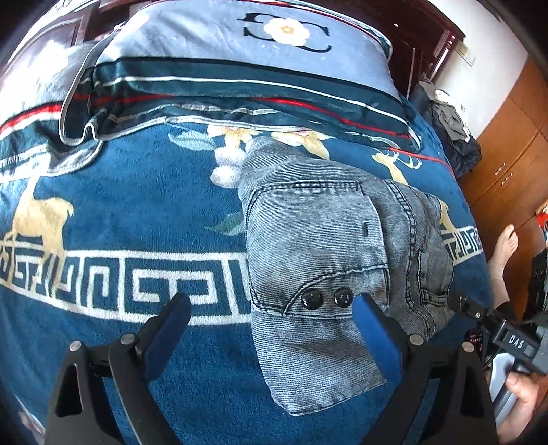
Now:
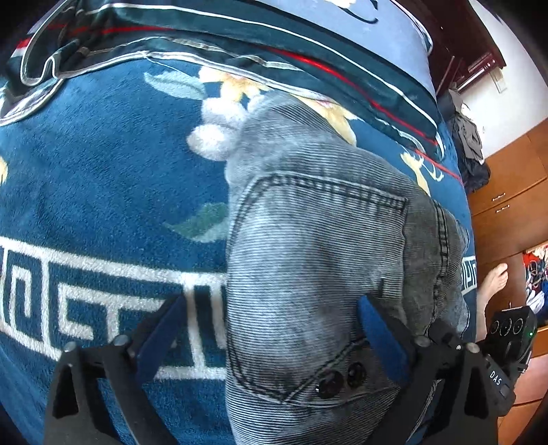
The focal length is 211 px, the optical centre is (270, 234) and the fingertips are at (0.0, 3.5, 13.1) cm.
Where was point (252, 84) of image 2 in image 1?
[245, 131]
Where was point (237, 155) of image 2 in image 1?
[242, 181]
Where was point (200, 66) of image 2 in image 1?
[207, 125]
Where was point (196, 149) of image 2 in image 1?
[217, 183]
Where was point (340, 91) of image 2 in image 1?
[312, 119]
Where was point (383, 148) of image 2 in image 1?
[356, 154]
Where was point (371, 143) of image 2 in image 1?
[344, 153]
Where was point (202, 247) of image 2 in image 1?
[230, 238]
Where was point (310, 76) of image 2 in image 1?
[286, 114]
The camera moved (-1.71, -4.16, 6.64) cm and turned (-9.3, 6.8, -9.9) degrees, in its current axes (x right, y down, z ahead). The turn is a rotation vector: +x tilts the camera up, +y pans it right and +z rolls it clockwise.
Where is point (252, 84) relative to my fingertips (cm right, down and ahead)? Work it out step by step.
Match in image 1: (245, 131)
Lens distortion: too large to triangulate
Depth by eye ≈ 16.0 cm
Right of the camera ≈ -1.6 cm
Down from the camera ≈ -14.1 cm
From the fingertips = (right, down, depth) − fingertips = (-1.6, -14.1, 16.0) − (0.0, 3.5, 13.1) = (-1.6, -17.6, 2.9) cm
Would closing now pinch that exact spot? no
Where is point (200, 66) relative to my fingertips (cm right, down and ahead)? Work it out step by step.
Match in image 1: (207, 125)
Lens distortion: too large to triangulate
Depth by eye ≈ 14.1 cm
Right of the camera ≈ -6.5 cm
Down from the camera ≈ -15.6 cm
From the fingertips = (right, down, depth) − fingertips = (-6.5, -15.6, 14.1) − (0.0, 3.5, 13.1) = (-6.5, -19.1, 1.0) cm
Would closing now pinch that exact spot? no
